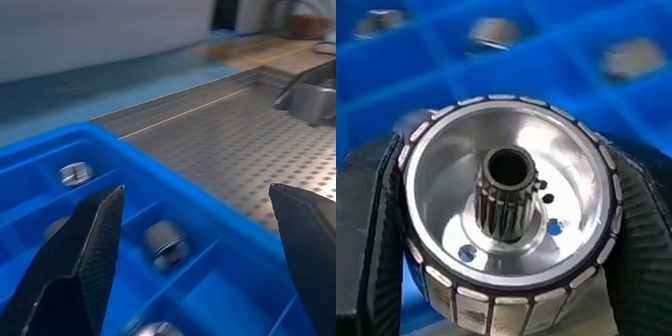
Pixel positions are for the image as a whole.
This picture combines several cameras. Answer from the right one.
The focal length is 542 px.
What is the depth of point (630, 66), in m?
0.231
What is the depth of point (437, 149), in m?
0.088
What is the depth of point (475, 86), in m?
0.249
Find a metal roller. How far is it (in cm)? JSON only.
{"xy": [511, 210], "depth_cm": 7.6}
